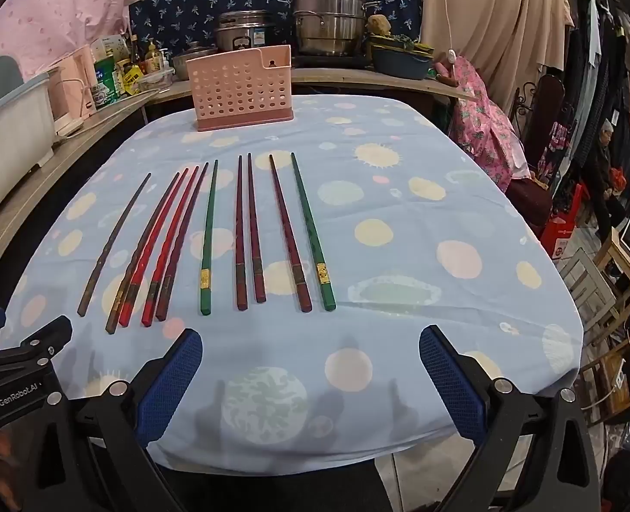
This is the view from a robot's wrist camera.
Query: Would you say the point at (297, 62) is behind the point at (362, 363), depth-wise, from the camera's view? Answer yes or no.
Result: yes
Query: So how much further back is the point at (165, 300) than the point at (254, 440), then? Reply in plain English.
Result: From the viewpoint, the point at (165, 300) is farther than the point at (254, 440) by approximately 6.0 cm.
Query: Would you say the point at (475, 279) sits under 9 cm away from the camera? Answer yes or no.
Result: no
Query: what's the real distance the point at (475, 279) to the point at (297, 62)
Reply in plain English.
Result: The straight-line distance between the point at (475, 279) and the point at (297, 62) is 93.8 cm.
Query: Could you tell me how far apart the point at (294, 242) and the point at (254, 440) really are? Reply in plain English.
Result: The straight-line distance between the point at (294, 242) and the point at (254, 440) is 15.8 cm.
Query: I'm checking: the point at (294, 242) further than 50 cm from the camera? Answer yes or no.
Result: no
